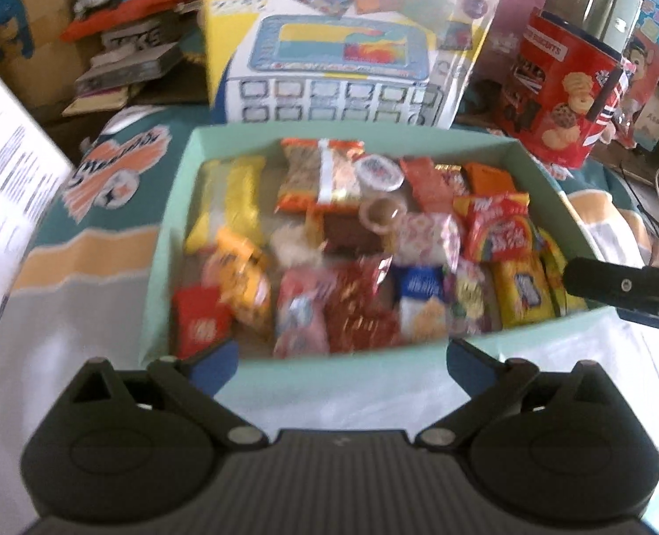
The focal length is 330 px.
the pale green box @ (337, 366) observed depth: 18.2 cm
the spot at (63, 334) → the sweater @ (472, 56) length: Sweater not visible
